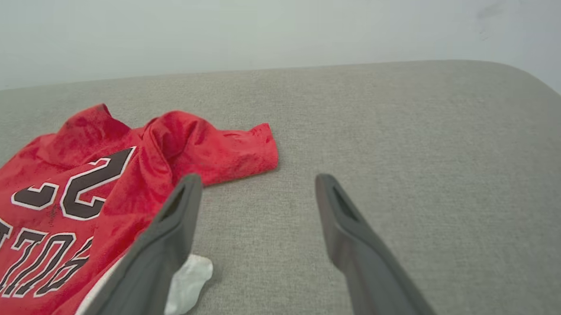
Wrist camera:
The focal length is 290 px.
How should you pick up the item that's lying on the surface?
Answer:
Pinch a raised fold and lift gently.
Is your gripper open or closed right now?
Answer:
My gripper is open.
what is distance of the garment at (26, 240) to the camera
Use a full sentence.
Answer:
From the lens, the garment at (26, 240) is about 22.9 centimetres away.
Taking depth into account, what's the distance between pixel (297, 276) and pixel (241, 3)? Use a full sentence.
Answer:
The estimated distance from pixel (241, 3) to pixel (297, 276) is 52.8 centimetres.
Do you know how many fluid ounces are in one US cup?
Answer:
8 fluid ounces.
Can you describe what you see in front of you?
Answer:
A crumpled piece of red fabric with black and white lettering lies on the left side of a plain grey surface, with some white material showing near the bottom. Two dark gripper fingers reach in from the bottom of the view, and a pale wall is in the background. The right side of the surface is empty.
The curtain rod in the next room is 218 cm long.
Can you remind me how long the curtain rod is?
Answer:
218 cm.
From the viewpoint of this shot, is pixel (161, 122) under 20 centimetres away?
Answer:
Nope
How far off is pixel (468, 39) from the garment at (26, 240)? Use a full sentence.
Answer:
The segment joining the garment at (26, 240) and pixel (468, 39) has a length of 76.1 centimetres.
